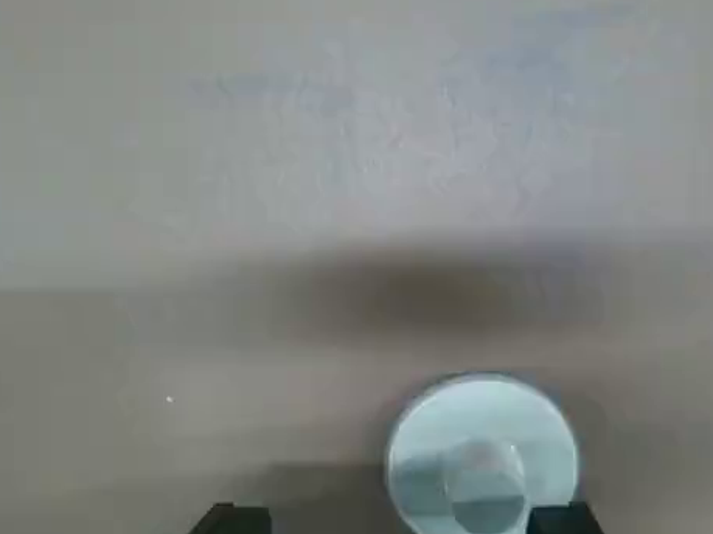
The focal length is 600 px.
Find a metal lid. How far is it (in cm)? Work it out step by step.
Location: (483, 398)
Endpoints: (412, 531), (546, 397)
Apparent span = sqrt((546 - 412)**2 + (531 - 397)**2) = 190 px
Real span ~ 6.1 cm
Distance = focal length * real span / apparent span = 600 * 6.1 / 190 = 19.3 cm
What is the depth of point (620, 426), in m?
0.194
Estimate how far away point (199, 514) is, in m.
0.199
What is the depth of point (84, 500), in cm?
19.7
